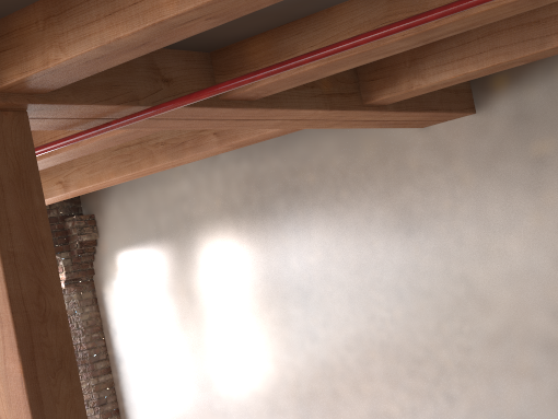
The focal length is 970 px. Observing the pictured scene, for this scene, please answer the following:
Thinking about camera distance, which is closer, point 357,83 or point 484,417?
point 357,83

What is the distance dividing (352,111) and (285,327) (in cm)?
340

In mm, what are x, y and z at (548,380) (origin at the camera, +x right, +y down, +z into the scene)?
(2190, 1389, 7692)

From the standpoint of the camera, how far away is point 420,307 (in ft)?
27.5

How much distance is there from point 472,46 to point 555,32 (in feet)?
1.81

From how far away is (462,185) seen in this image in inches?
317

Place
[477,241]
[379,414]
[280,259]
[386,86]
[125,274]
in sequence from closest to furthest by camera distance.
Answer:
[386,86] < [477,241] < [379,414] < [280,259] < [125,274]

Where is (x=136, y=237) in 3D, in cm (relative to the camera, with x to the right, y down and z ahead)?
(-150, 30, 1042)

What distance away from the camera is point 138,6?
3.65 metres

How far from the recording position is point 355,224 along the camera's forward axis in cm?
873

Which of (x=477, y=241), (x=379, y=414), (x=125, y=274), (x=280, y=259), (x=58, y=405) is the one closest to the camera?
(x=58, y=405)

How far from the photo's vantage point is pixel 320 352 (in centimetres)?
907

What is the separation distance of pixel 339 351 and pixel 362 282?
0.71 m

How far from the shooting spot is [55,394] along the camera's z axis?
4.33 metres

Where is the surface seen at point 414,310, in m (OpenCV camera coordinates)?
(1.18, 0.88, 8.42)

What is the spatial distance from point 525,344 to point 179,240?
386 cm

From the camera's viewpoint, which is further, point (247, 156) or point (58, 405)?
point (247, 156)

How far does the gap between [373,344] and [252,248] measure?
62.5 inches

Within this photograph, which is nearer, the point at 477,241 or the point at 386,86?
the point at 386,86

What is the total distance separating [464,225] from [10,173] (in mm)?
4591

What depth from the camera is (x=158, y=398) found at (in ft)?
34.2

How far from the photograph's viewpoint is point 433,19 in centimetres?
387

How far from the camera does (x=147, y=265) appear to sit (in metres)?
10.4
